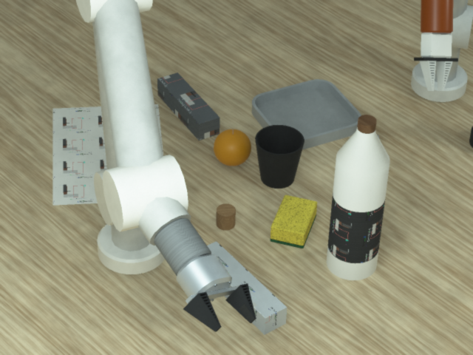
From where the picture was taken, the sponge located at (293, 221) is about 235 cm away.
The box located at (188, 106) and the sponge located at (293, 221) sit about 38 cm from each other.
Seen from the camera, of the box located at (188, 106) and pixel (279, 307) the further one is the box located at (188, 106).
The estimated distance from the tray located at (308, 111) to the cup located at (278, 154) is 28 cm.
